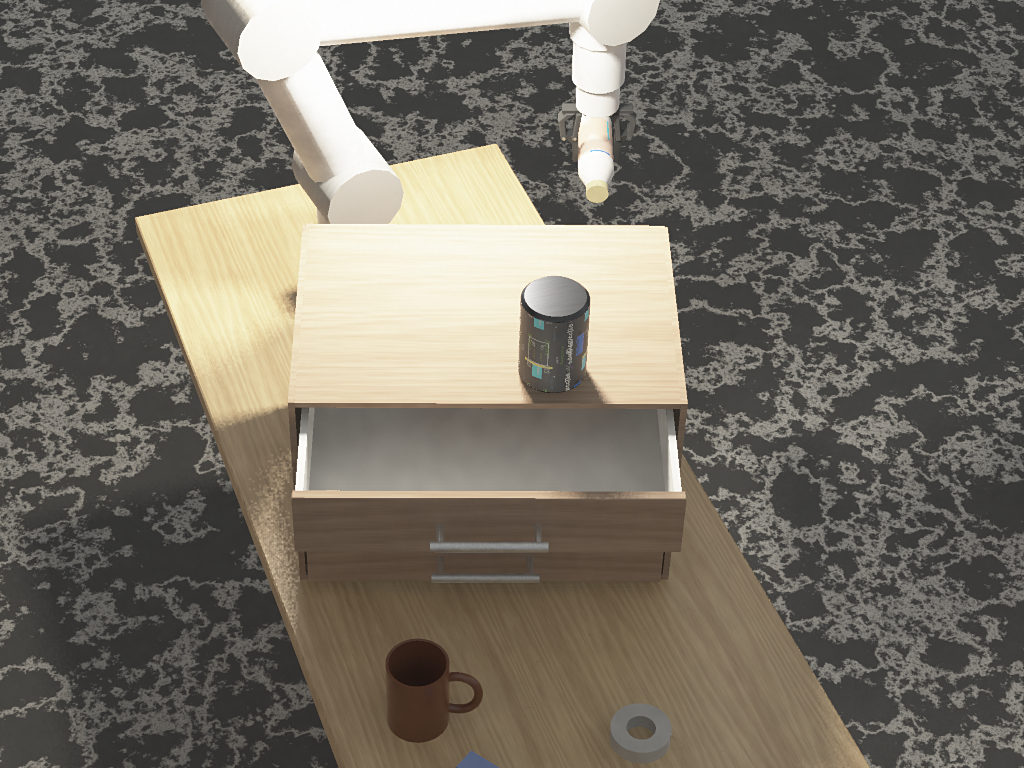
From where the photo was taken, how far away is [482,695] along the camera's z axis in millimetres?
2260

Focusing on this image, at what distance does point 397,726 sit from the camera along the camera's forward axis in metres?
2.268

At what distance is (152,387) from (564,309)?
156.7 centimetres

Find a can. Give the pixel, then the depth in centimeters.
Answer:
(553,334), 220.4 centimeters

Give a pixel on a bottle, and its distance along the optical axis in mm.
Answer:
(595, 156), 2843 mm

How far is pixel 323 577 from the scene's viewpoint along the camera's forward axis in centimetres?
242.4

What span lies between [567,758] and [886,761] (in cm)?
95.7

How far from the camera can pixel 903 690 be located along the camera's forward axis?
317.2 cm

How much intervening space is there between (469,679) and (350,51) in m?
2.362

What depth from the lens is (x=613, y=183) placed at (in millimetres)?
4058

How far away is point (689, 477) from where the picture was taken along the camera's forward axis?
8.454 ft

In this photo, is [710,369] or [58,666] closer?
[58,666]

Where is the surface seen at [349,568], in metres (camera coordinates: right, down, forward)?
(-0.186, 0.212, 2.414)

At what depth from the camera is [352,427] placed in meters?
2.350

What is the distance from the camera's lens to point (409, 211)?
2.942 meters

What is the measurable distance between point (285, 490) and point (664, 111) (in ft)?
6.262

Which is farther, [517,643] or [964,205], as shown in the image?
[964,205]

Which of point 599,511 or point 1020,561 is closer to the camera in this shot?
point 599,511

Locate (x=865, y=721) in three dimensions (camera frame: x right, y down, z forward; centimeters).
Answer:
(52.5, 50.1, 312.7)
